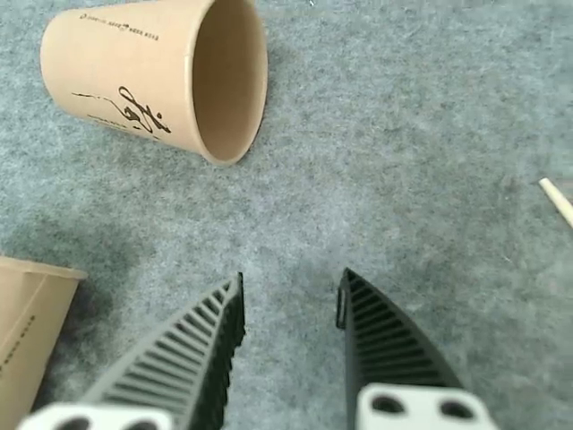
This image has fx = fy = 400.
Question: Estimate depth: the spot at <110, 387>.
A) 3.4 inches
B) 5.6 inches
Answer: A) 3.4 inches

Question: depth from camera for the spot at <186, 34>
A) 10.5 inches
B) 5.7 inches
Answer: B) 5.7 inches

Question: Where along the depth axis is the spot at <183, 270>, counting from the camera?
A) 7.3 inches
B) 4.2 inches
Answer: A) 7.3 inches

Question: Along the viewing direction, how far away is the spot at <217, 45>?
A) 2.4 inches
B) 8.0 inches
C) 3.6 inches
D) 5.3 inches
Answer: B) 8.0 inches

